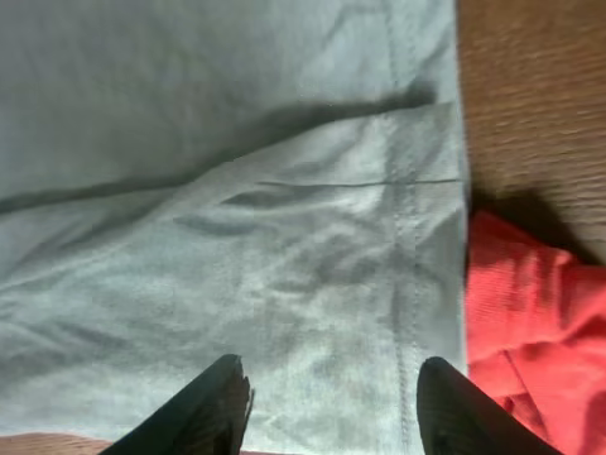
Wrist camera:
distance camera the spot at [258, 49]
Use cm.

13.5 cm

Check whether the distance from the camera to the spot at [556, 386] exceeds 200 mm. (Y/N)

N

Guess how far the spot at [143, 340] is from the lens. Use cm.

16.4 cm

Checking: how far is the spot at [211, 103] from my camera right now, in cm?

14.1 cm

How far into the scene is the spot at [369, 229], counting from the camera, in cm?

13.8 cm

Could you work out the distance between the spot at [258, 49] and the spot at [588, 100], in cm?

10.8 cm

